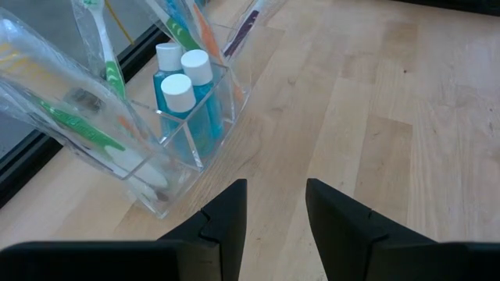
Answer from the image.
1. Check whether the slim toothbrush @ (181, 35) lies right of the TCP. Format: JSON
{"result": false}
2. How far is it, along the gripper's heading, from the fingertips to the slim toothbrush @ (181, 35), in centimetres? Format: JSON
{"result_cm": 13.9}
